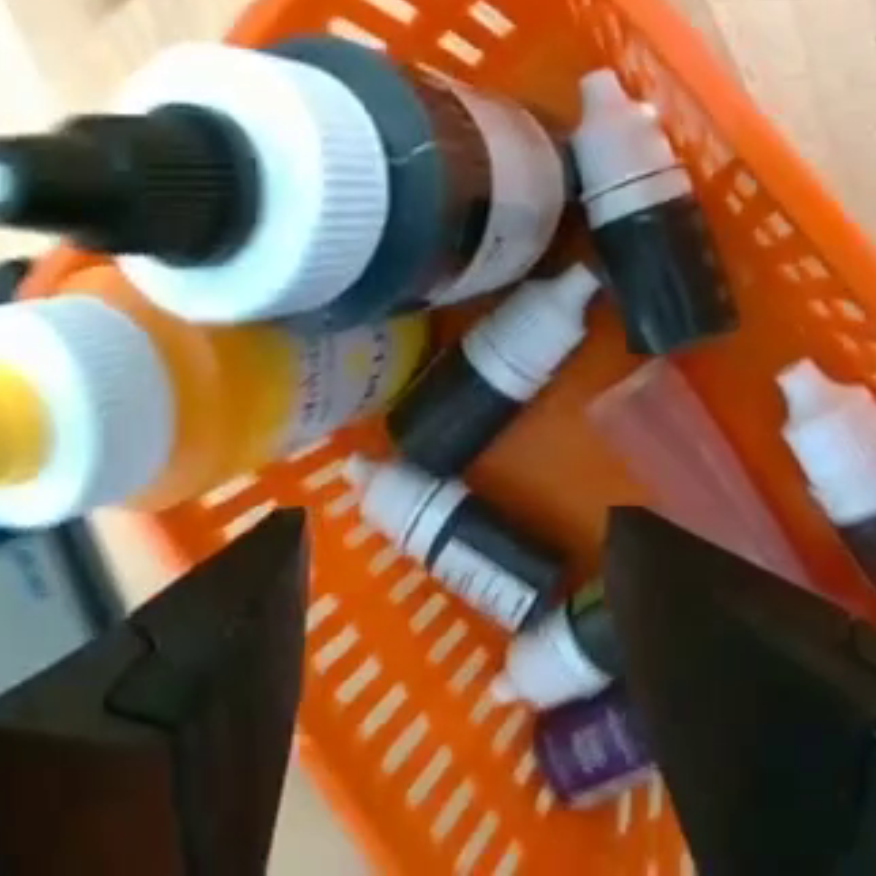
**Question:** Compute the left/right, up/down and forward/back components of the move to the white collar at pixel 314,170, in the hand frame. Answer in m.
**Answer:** 0.017 metres to the left / 0.044 metres up / 0.007 metres forward

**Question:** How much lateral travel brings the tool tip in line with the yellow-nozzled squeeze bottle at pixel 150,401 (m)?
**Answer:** 0.038 metres to the left

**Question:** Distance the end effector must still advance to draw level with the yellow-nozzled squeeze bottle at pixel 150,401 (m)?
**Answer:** 0.007 metres

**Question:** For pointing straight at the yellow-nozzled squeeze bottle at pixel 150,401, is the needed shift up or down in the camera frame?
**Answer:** Up

